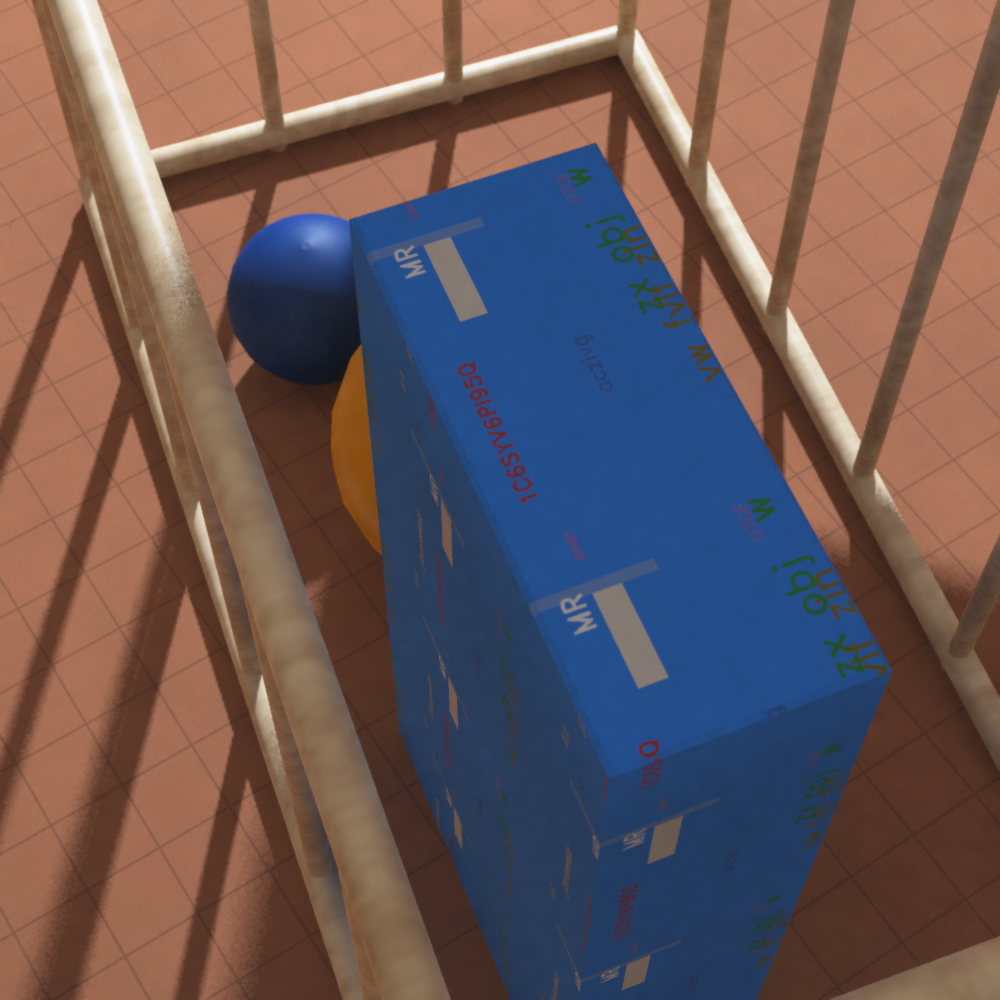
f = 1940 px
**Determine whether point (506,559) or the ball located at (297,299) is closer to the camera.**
point (506,559)

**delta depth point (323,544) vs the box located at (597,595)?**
20.4 cm

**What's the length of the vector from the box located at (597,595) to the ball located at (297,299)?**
21.1 cm

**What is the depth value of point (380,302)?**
26.5 cm

